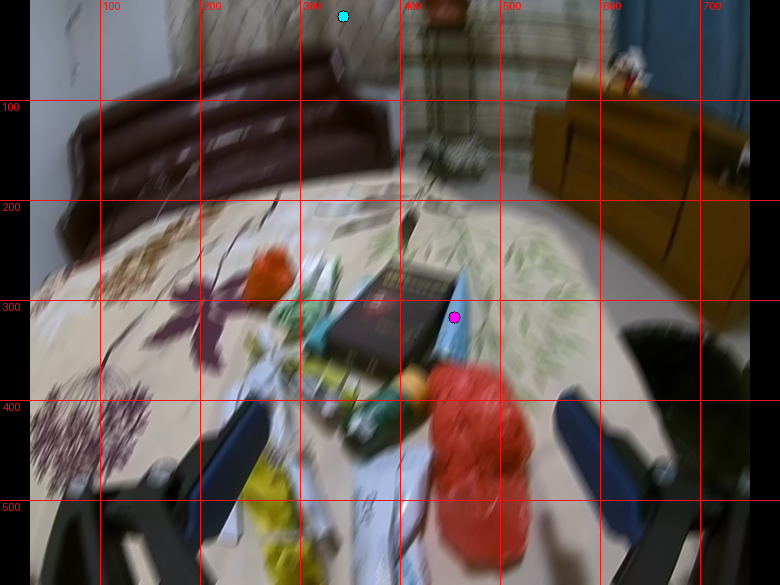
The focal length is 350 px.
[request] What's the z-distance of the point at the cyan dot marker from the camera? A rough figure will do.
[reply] 181 centimetres
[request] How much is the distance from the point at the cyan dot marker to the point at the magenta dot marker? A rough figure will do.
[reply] 249 centimetres
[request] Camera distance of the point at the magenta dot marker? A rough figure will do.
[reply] 22 centimetres
